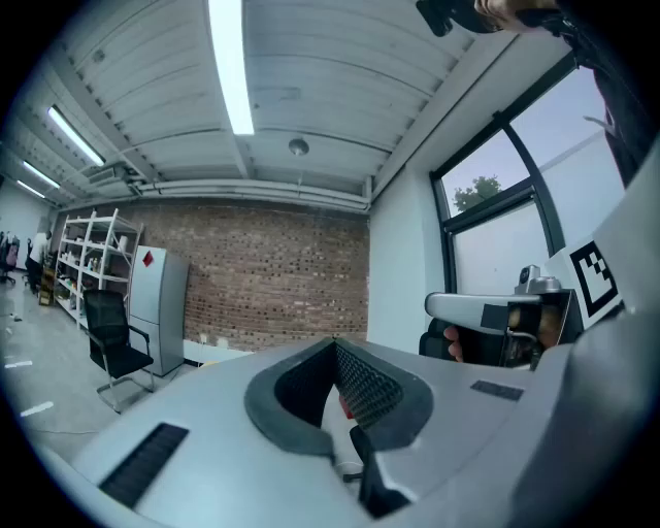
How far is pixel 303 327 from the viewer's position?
1937 mm

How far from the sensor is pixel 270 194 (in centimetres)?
188.2

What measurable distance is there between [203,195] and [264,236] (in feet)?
3.823

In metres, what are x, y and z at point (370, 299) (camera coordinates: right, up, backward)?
(0.548, -0.529, -2.142)

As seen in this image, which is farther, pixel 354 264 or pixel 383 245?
pixel 354 264

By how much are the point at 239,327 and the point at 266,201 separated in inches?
70.56

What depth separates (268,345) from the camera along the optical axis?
1792mm

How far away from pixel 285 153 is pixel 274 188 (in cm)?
45.9

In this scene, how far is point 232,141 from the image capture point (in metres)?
1.209

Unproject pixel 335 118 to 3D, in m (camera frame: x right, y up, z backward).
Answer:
(0.036, 1.405, -1.196)

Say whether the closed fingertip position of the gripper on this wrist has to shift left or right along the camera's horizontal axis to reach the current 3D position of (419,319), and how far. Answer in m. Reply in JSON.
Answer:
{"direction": "right", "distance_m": 0.744}

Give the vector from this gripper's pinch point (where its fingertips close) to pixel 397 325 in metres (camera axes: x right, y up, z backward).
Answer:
(0.674, -0.604, -1.381)

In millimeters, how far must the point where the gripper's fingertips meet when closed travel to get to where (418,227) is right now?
1495

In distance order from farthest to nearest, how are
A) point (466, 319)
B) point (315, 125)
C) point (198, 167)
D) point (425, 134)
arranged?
point (198, 167), point (315, 125), point (425, 134), point (466, 319)

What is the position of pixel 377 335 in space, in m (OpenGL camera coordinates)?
(0.583, -0.934, -1.833)

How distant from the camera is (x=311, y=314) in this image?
1.991 metres

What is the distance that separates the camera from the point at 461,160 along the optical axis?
3.550 feet

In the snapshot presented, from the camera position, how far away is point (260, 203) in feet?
6.884

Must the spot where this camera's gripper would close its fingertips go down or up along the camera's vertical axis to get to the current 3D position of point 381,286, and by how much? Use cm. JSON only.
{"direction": "down", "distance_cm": 24.9}

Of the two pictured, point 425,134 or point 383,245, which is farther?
point 383,245

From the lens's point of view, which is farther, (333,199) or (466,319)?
(333,199)

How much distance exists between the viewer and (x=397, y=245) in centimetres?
164.1

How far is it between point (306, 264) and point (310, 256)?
0.424ft

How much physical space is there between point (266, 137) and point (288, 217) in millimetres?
1068

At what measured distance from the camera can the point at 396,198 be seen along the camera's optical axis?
5.573ft

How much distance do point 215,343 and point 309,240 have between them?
191.9 cm

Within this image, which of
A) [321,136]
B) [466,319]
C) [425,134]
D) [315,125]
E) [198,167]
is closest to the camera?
[466,319]
